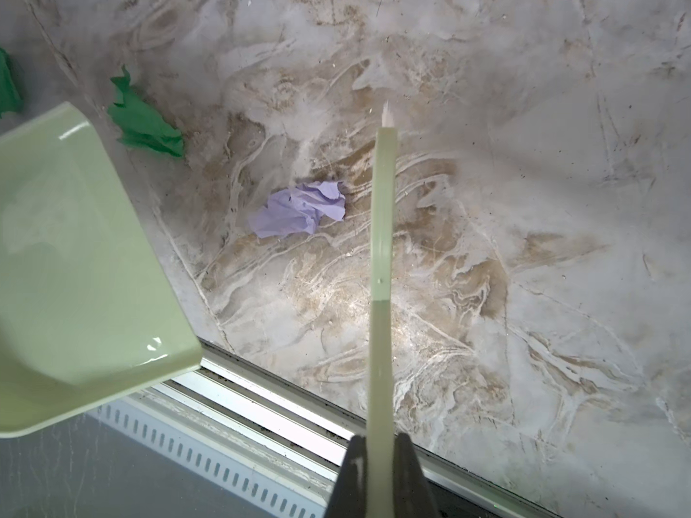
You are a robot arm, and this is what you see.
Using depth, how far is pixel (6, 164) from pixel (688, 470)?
approximately 18.8 inches
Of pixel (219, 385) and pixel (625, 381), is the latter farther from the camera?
no
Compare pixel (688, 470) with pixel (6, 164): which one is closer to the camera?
pixel (6, 164)
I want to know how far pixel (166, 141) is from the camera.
approximately 11.2 inches
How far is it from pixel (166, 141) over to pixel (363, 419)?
approximately 11.0 inches
